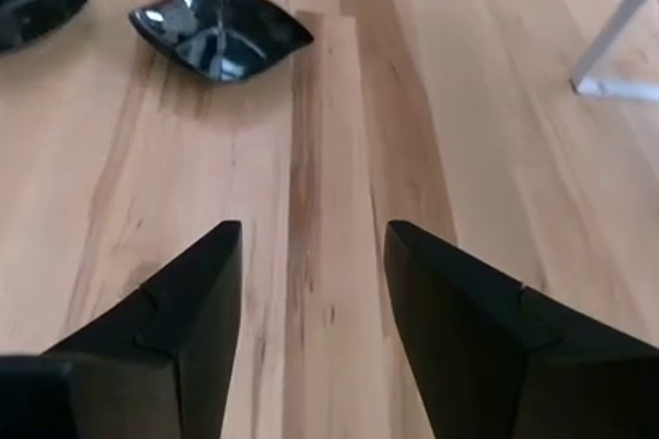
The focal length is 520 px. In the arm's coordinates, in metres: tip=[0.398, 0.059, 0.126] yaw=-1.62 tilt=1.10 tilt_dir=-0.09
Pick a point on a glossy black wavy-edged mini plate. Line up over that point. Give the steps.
Glossy black wavy-edged mini plate: pixel (217, 28)
Spot straight below the gripper: (274, 421)
Gap right in the picture ≈ -0.038 m
Gap up in the picture ≈ 0.219 m
Picture right, in the arm's axes = (cos(yaw), sin(yaw)) = (cos(-1.62), sin(-1.62)) = (-0.049, -0.999)
Picture up, in the arm's axes = (-sin(yaw), cos(yaw)) = (0.999, -0.049)
Move = gap right * picture right + gap up * picture up = -0.038 * (-0.049, -0.999) + 0.219 * (0.999, -0.049) = (0.221, 0.027) m
Goal = tip + move = (0.398, 0.059) + (0.221, 0.027) = (0.619, 0.086) m
Length of the move = sqrt(0.221^2 + 0.027^2) = 0.223 m
Lined up before the move (within 0.02 m)? 0.223 >= 0.02, so no
